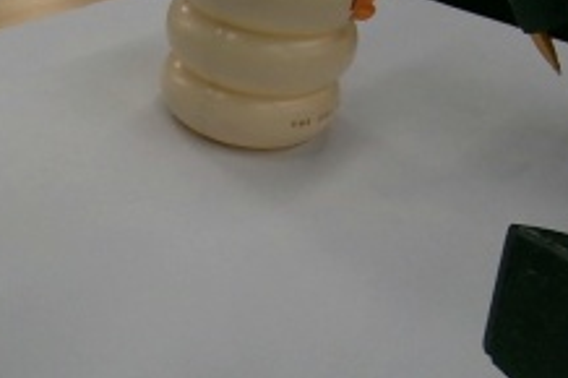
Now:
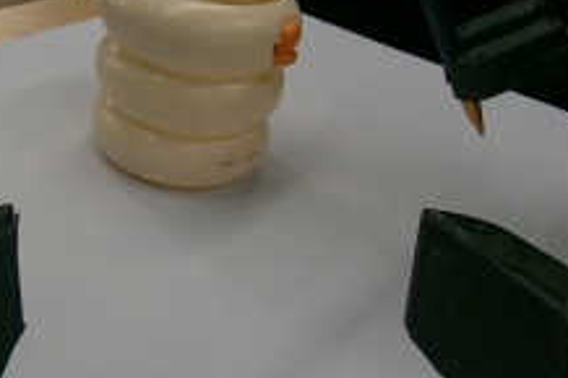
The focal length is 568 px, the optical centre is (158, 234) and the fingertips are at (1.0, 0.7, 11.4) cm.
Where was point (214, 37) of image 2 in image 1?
out of view
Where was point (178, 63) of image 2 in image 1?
[253, 19]
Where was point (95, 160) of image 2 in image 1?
[163, 122]
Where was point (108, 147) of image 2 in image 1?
[178, 108]
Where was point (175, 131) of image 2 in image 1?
[248, 90]
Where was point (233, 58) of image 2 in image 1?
[308, 12]
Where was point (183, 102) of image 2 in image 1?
[256, 60]
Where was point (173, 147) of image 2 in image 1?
[245, 106]
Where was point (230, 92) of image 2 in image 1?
[304, 49]
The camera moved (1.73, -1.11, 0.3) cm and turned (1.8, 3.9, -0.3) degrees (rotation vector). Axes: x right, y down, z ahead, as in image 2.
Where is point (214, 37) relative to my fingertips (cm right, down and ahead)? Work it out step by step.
In image 1: out of view, so can't triangulate
Estimated depth ≈ 25.3 cm
Right of the camera = (x - centre x) × depth / focal length = (214 - 158) × 25.3 / 568 = 2.5 cm
Down from the camera = (y - centre y) × depth / focal length = (37 - 234) × 25.3 / 568 = -8.8 cm
From the fingertips = (right, down, depth) - fingertips = (2.5, -8.8, 25.3) - (1.0, 0.7, 11.4) = (1.5, -9.5, 13.9) cm
Between the fingers? no
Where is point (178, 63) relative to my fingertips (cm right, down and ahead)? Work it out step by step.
In image 1: (253, 19)
Lens distortion: small
With the camera's turn undone = (253, 19) rotated by (-1.8, -3.9, 0.3) degrees = (214, 41)
Disparity in x = 214 - 178 = 36 px
Pixels from centre = 214 - 158 = 56 px
Depth = (focal length × move right - pixels from centre × move ahead) / disparity = (568 × 1.73 - 56 × 0.3) / 36 = (982.64 - 16.8) / 36 = 965.84 / 36 = 26.8 cm
Right of the camera = (x - centre x) × depth / focal length = (178 - 158) × 26.8 / 568 = 0.9 cm
Down from the camera = (y - centre y) × depth / focal length = (63 - 234) × 26.8 / 568 = -8.1 cm
From the fingertips = (right, down, depth) - fingertips = (0.9, -8.1, 26.8) - (1.0, 0.7, 11.4) = (-0.1, -8.8, 15.4) cm
Between the fingers? no
